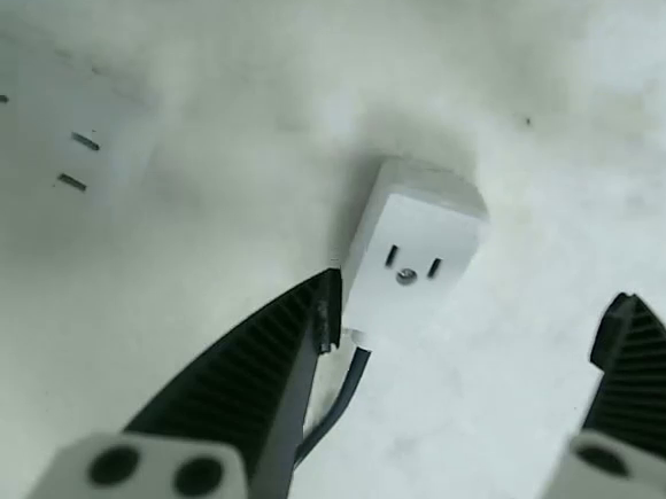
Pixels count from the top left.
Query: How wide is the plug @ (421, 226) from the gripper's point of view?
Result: approx. 3.4 centimeters
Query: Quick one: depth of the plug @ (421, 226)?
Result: approx. 14.9 centimeters
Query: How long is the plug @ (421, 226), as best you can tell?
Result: approx. 6.1 centimeters
